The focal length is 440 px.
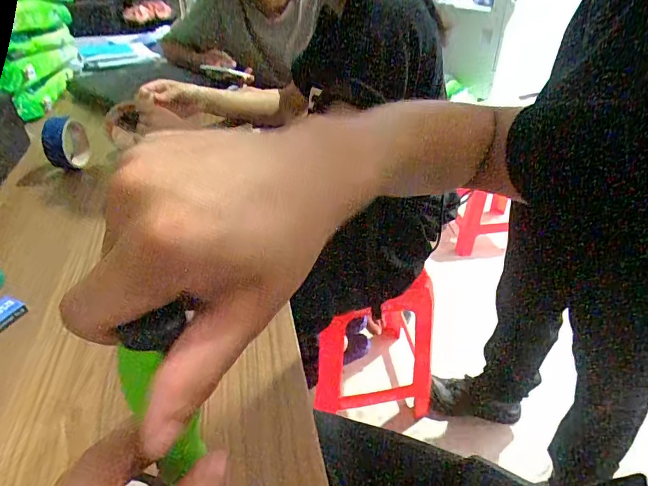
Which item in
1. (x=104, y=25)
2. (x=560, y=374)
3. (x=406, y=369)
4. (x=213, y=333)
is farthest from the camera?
(x=104, y=25)

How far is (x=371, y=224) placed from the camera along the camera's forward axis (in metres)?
0.887

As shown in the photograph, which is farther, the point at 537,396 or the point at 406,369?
the point at 406,369

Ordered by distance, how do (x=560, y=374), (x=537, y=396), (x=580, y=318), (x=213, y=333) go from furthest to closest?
(x=537, y=396)
(x=560, y=374)
(x=580, y=318)
(x=213, y=333)

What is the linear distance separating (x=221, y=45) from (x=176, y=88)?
52.5 cm

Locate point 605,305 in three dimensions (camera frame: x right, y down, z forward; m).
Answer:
(0.481, 0.107, 0.747)

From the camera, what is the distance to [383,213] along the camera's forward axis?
858 mm

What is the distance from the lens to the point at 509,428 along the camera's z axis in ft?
3.758

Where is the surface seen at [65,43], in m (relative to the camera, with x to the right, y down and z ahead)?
(-0.622, -0.480, 1.052)

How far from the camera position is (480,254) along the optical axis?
1.740 meters

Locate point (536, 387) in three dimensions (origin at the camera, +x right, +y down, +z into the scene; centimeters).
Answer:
(52.7, 35.9, 108.6)

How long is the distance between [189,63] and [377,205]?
26.22 inches

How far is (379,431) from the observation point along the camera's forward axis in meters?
0.590

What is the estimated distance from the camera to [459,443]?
3.810 feet

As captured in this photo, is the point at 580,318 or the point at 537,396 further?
the point at 537,396

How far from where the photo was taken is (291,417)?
0.387 m

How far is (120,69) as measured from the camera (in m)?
1.174

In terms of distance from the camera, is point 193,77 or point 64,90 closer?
point 64,90

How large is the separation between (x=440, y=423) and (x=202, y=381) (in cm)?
115.4

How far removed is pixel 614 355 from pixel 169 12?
2.517m

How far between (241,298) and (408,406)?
111.0 cm

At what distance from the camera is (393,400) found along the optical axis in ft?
3.733

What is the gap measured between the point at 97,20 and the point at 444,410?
2.559m
